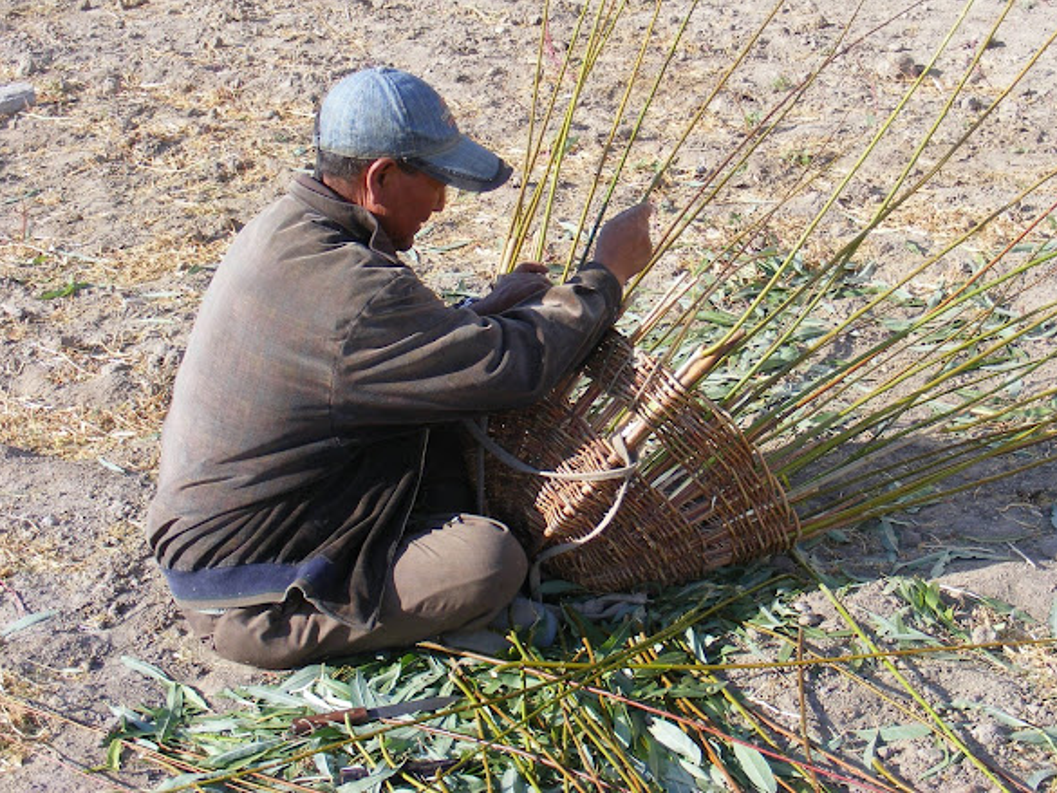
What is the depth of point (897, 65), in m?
4.980
